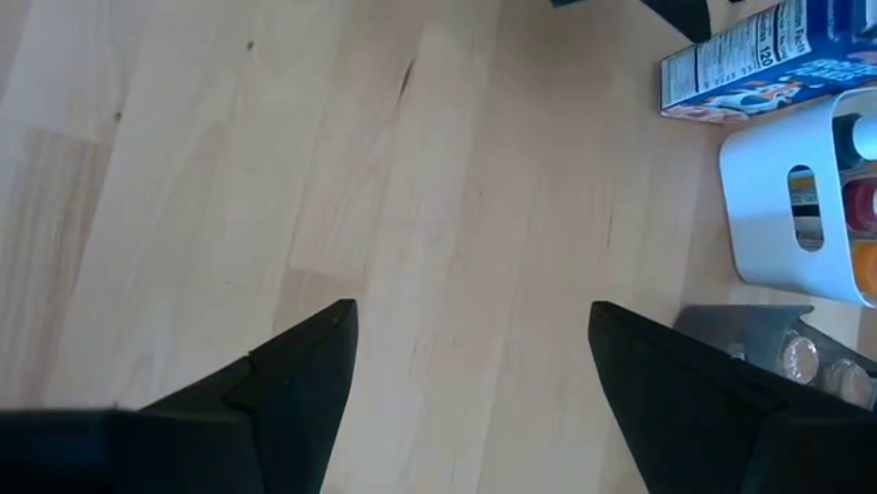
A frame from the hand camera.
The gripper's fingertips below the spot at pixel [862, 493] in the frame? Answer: no
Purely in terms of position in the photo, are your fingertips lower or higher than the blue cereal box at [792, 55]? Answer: lower
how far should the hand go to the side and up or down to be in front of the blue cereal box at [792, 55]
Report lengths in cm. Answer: 18 cm to the right and 7 cm up
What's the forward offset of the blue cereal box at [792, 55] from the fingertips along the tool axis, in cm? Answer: approximately 16 cm
